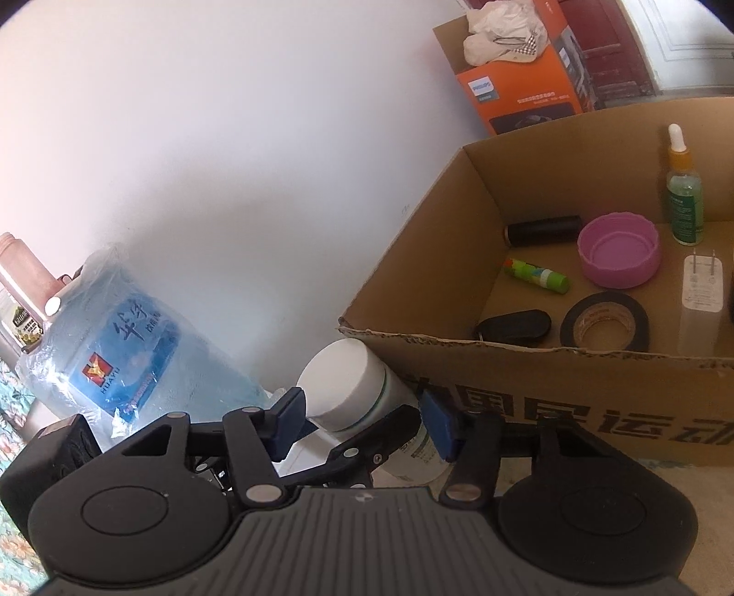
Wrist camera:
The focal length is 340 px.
[request] Give me the range from the camera to the point at (488, 399).
Options: 0.161 m | 0.335 m | 0.232 m | 0.483 m
[reply] 0.161 m
[request] Need depth of the point at (225, 343) from the camera.
Options: 0.696 m | 1.504 m
[reply] 0.696 m
[request] For my depth test, please say which of the point at (231, 401) and the point at (428, 90) is the farther object.
Options: the point at (428, 90) | the point at (231, 401)
[reply] the point at (428, 90)
[request] Not the pixel distance, the real one: how far is the point at (488, 399) from the point at (230, 303)?
Options: 0.308 m | 0.646 m
[reply] 0.646 m
[request] Identify whichever of the point at (230, 303) and the point at (363, 229) lies farther from the camera.
Options: the point at (230, 303) | the point at (363, 229)
[reply] the point at (363, 229)
